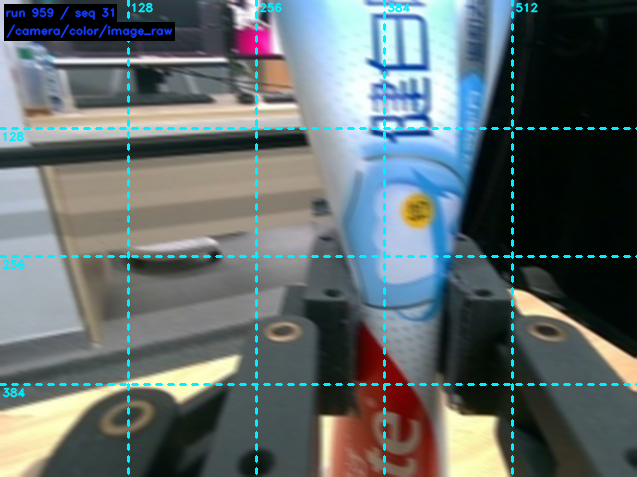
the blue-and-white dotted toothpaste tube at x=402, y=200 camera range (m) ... 0.08
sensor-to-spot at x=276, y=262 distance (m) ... 2.05
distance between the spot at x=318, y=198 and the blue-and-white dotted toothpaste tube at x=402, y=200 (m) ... 1.54
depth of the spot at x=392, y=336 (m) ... 0.08
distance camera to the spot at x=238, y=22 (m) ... 1.64
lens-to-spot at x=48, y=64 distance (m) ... 1.31
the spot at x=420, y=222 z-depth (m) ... 0.08
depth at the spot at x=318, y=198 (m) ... 1.61
